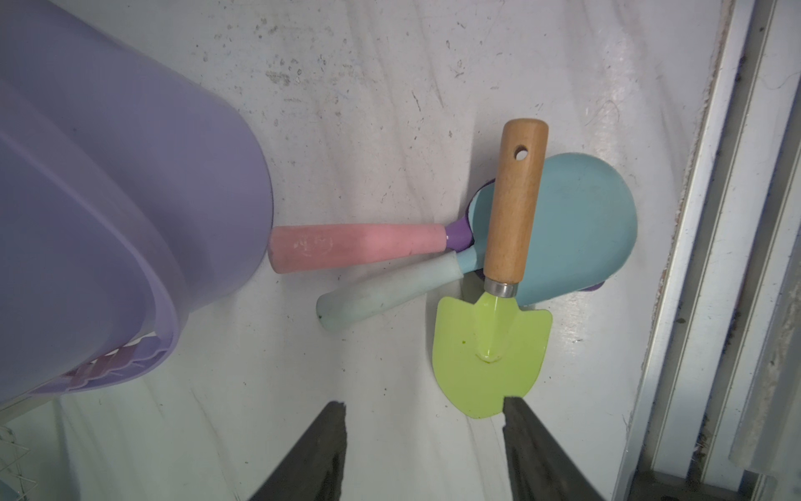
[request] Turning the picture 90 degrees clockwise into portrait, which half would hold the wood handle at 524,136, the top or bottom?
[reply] bottom
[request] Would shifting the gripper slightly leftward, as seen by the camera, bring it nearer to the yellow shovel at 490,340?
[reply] no
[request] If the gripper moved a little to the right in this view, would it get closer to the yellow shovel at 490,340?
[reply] yes
